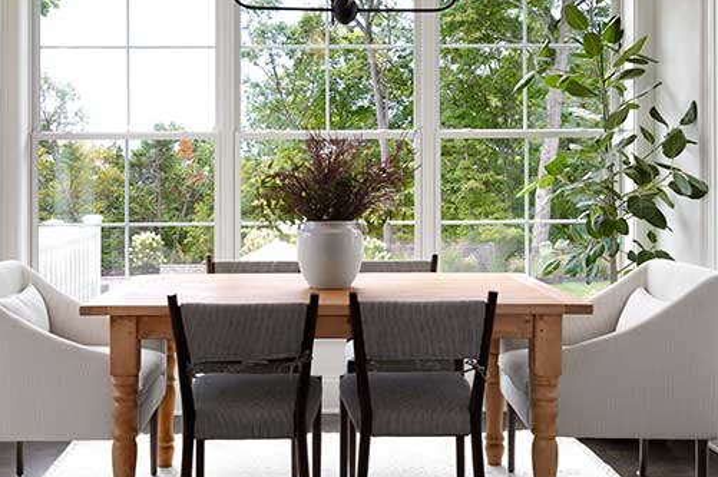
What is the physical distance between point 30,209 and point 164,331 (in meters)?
2.06

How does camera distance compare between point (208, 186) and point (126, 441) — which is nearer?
point (126, 441)

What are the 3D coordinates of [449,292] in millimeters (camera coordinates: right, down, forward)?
(322, 193, 2990)

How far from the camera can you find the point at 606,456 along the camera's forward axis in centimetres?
365

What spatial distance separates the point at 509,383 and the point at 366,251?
1615 mm

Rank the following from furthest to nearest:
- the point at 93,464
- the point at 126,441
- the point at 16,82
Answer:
the point at 16,82, the point at 93,464, the point at 126,441

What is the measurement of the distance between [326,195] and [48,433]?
1244 mm

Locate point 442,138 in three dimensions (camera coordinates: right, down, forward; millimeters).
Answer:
(448, -542, 4489)

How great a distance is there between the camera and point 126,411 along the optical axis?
8.85 ft

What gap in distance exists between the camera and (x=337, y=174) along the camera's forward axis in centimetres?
302

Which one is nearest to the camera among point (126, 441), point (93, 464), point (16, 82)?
point (126, 441)

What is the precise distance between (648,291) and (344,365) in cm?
163

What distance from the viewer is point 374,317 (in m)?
2.51

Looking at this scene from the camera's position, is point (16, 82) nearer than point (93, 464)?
No

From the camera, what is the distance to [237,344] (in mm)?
2502

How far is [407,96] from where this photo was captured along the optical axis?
451 centimetres

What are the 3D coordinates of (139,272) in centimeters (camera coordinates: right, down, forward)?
(-117, 18, 448)

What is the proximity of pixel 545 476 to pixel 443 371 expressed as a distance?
0.56m

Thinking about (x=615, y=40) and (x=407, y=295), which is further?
(x=615, y=40)

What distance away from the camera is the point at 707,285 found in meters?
2.85

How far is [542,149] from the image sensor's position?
14.8 ft

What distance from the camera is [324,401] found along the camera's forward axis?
171 inches

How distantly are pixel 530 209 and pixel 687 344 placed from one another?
175 centimetres
